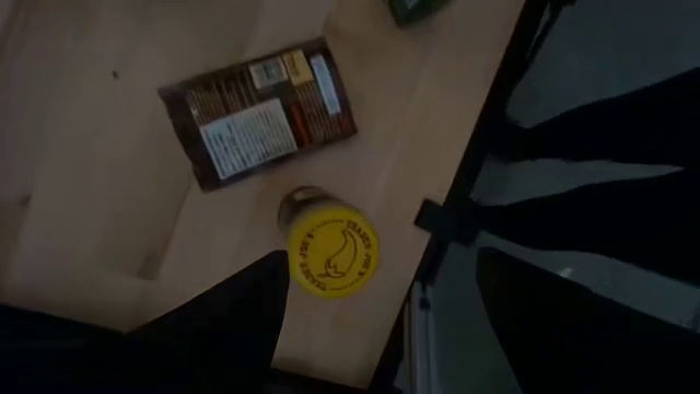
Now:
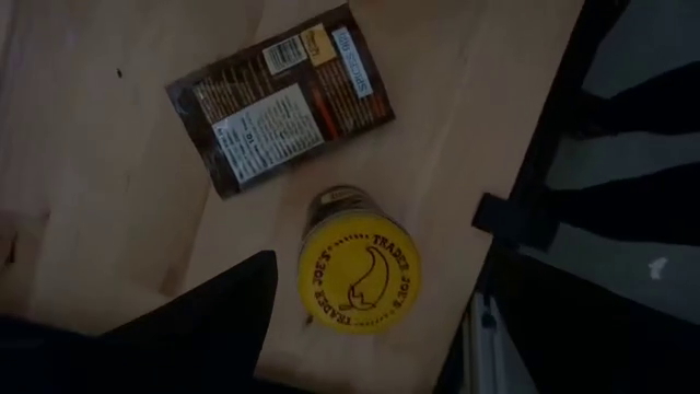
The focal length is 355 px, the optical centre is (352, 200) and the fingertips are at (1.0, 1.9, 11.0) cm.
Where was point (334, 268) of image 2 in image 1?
[315, 245]
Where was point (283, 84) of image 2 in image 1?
[266, 98]
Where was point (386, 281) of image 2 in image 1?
[354, 256]
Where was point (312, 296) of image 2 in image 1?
[297, 265]
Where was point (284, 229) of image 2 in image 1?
[258, 221]
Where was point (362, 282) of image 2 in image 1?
[336, 256]
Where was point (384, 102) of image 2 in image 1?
[349, 119]
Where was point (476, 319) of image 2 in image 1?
[415, 302]
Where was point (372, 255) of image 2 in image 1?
[345, 236]
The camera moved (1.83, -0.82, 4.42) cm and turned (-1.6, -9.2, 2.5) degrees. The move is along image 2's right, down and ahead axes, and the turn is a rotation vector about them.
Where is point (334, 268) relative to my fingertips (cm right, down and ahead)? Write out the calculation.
Same point in image 1: (315, 245)
Lens distortion: small
Corrected for the turn = (315, 245) rotated by (1.6, 9.2, -2.5) degrees = (374, 235)
Shift in x = 374 - 334 = 40 px
Pixels from centre = 374 - 352 = 22 px
Depth = (focal length · move right - pixels from centre · move ahead) / shift = (355 · 1.83 - 22 · 4.42) / 40 = (649.65 - 97.24) / 40 = 552.41 / 40 = 13.8 cm
Right of the camera = (x - centre x) · depth / focal length = (334 - 352) · 13.8 / 355 = -0.7 cm
Down from the camera = (y - centre y) · depth / focal length = (268 - 200) · 13.8 / 355 = 2.6 cm
Offset = (right, down, depth) - fingertips = (-0.7, 2.6, 13.8) - (1.0, 1.9, 11.0) = (-1.7, 0.7, 2.8) cm
Is that point where the fingertips would close? no
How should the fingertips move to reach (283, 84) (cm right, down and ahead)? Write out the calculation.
Same point in image 1: (266, 98)
Lens distortion: small
Corrected for the turn = (266, 98) rotated by (1.6, 9.2, -2.5) degrees = (320, 93)
Shift in x = 320 - 283 = 37 px
Pixels from centre = 320 - 352 = -32 px
Depth = (focal length · move right - pixels from centre · move ahead) / shift = (355 · 1.83 - (-32) · 4.42) / 37 = (649.65 - (-141.44)) / 37 = 791.09 / 37 = 21.4 cm
Right of the camera = (x - centre x) · depth / focal length = (283 - 352) · 21.4 / 355 = -4.2 cm
Down from the camera = (y - centre y) · depth / focal length = (84 - 200) · 21.4 / 355 = -7.0 cm
Offset = (right, down, depth) - fingertips = (-4.2, -7.0, 21.4) - (1.0, 1.9, 11.0) = (-5.2, -8.9, 10.4) cm
Is that point where the fingertips would close? no
